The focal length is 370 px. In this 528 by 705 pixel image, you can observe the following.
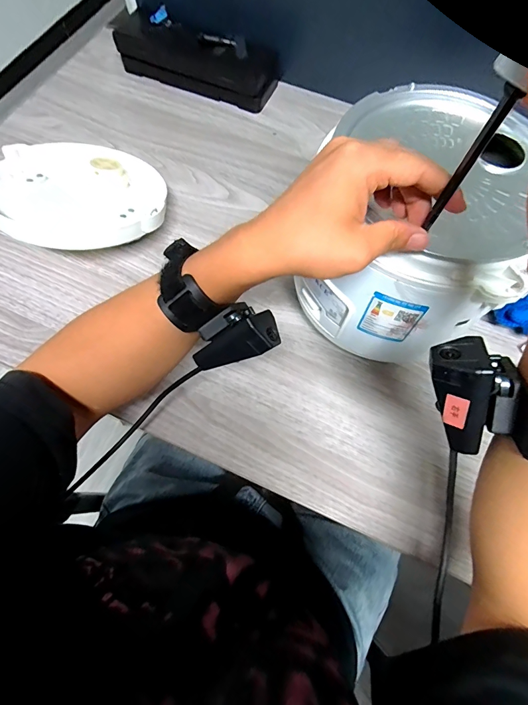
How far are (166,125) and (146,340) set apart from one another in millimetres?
454

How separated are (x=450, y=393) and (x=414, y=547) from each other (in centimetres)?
22.6

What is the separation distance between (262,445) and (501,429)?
0.775 ft

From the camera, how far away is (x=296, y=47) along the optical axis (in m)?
0.74

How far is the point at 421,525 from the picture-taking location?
366mm

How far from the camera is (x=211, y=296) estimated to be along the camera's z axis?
255 mm

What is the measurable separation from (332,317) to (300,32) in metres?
0.70

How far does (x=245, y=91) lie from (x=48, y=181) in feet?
1.01

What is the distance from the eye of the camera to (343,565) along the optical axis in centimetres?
50.7

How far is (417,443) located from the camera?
1.308ft

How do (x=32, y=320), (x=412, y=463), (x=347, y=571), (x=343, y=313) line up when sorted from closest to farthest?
1. (x=343, y=313)
2. (x=412, y=463)
3. (x=32, y=320)
4. (x=347, y=571)

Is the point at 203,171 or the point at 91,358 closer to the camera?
the point at 91,358

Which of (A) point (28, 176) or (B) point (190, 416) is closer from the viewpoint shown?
(B) point (190, 416)

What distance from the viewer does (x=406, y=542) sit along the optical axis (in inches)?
14.23

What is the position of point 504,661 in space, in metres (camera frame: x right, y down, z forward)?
(0.132, 0.169, 0.204)

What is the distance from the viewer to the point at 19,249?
47.4cm

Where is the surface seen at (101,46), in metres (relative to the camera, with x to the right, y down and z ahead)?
(-0.273, -0.514, 0.624)

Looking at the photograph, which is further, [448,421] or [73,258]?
[73,258]

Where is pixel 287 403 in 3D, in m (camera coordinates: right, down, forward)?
(0.026, 0.056, 0.410)

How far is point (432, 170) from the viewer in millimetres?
213

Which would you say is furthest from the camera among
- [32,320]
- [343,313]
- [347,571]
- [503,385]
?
[347,571]

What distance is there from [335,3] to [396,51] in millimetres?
151

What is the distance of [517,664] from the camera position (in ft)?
0.66
